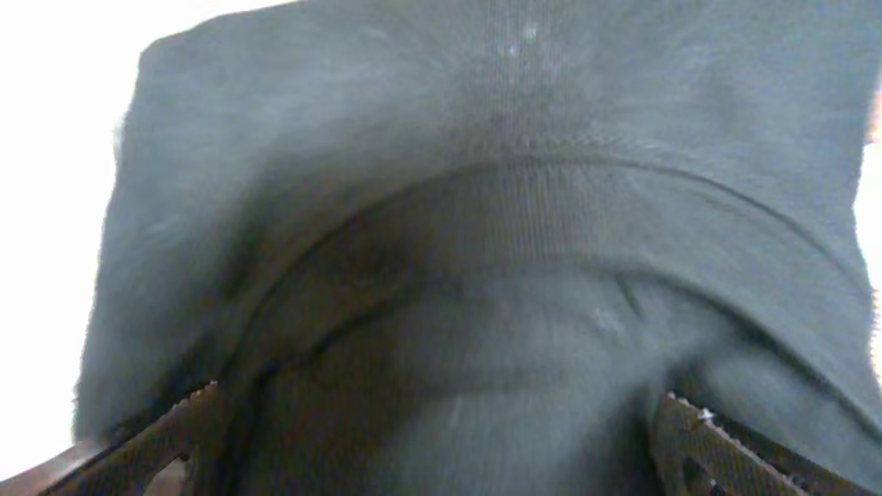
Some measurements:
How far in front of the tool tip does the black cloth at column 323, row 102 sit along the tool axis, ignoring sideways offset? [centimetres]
6 centimetres
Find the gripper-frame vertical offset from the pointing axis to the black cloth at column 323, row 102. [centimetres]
up 5 centimetres
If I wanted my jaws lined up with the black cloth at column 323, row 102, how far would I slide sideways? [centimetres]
left 3 centimetres
